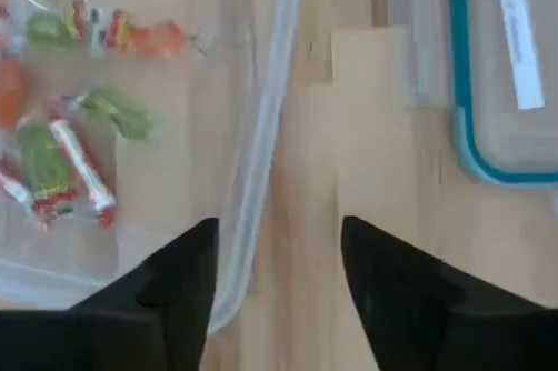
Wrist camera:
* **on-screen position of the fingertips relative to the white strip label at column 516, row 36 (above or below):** below
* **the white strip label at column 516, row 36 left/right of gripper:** right
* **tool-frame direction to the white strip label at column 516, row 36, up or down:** up
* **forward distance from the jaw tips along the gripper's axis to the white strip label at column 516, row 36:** 11.4 centimeters
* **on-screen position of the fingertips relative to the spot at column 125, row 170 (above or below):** below
